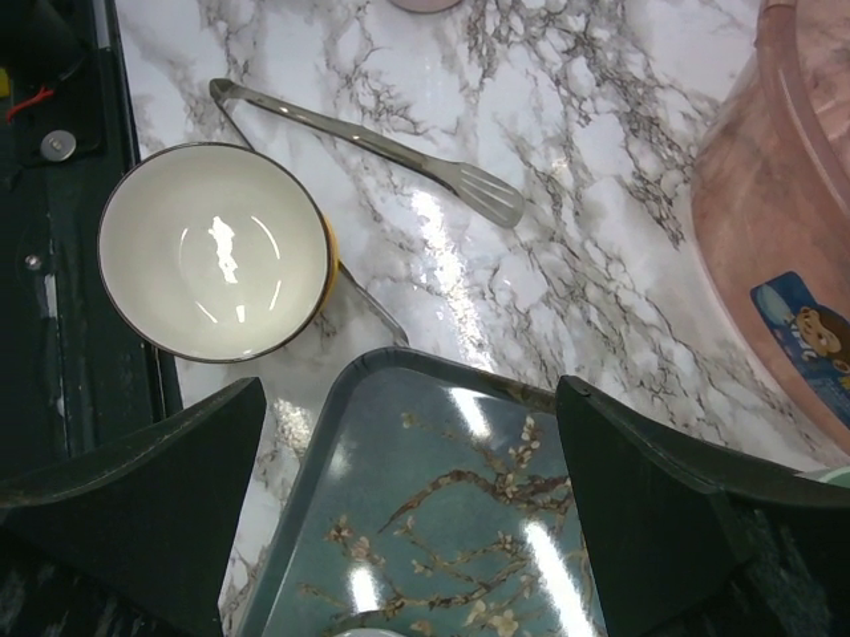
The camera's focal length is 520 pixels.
<question>Quick check: the bowl @ (219, 259) wider than 0.07 meters?
Options: No | Yes</question>
<answer>Yes</answer>
<question>Measure the straight-line distance from the blue sticker @ (813, 335) to the bowl @ (219, 259).
Options: 0.186 meters | 0.572 meters | 1.002 meters | 0.327 meters</question>
<answer>0.327 meters</answer>
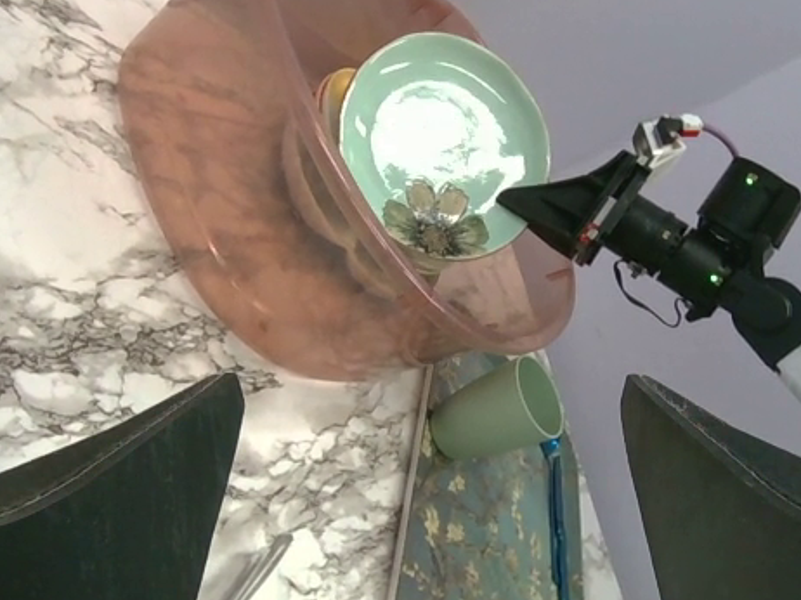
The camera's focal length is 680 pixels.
<question>Quick check: the small green cup wider than 0.09 meters?
Options: No | Yes</question>
<answer>No</answer>
<question>Measure the straight-line distance from the small green cup @ (510, 410) to the mint-green plate @ (441, 123).
Options: 0.258 meters | 0.149 meters</question>
<answer>0.258 meters</answer>
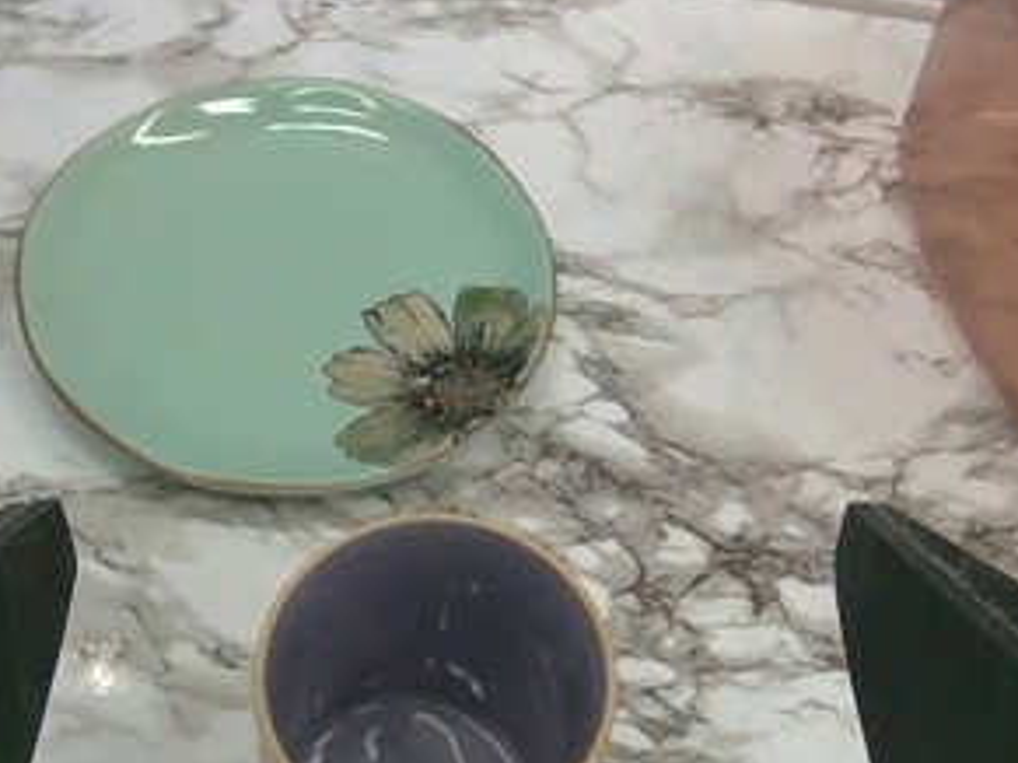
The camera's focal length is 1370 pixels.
<question>Quick check: the mint-green plate wider than 0.3 meters?
Options: No | Yes</question>
<answer>No</answer>
<question>Measure the straight-line distance from the mint-green plate @ (285, 281) to the mug @ (435, 673).
Options: 0.194 meters | 0.120 meters</question>
<answer>0.194 meters</answer>
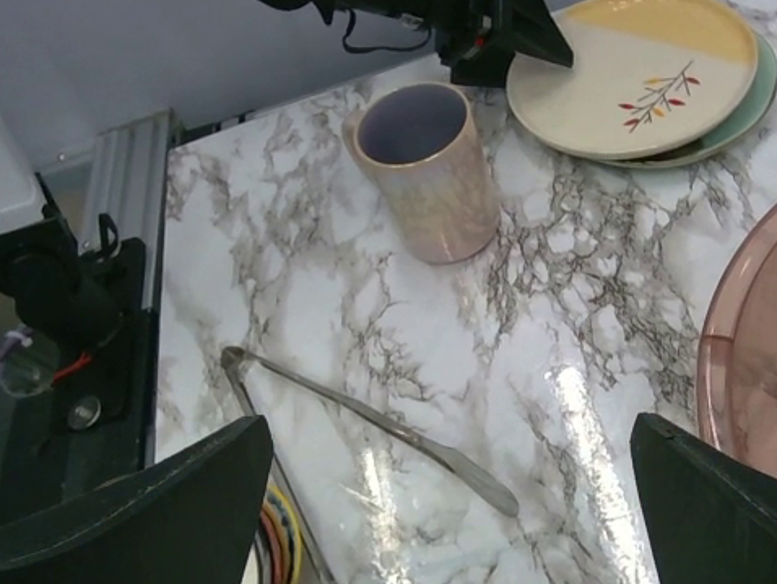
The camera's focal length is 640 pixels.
<question>Quick check: the lilac mug wider than 0.05 meters?
Options: No | Yes</question>
<answer>Yes</answer>
<question>Measure the straight-line distance from the lilac mug @ (413, 140) to the mint-green plate @ (753, 108).
Options: 0.068 meters | 0.137 meters | 0.275 meters</question>
<answer>0.275 meters</answer>
